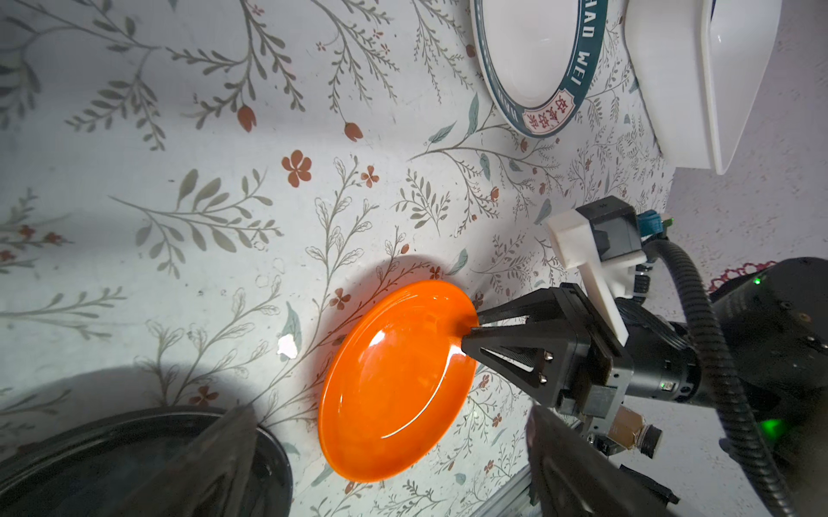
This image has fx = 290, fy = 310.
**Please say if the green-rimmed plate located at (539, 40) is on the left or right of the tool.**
right

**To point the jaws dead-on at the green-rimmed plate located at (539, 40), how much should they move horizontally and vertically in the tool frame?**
right by 13.1 centimeters, up by 13.2 centimeters

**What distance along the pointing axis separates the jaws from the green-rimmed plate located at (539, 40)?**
23.2 centimeters

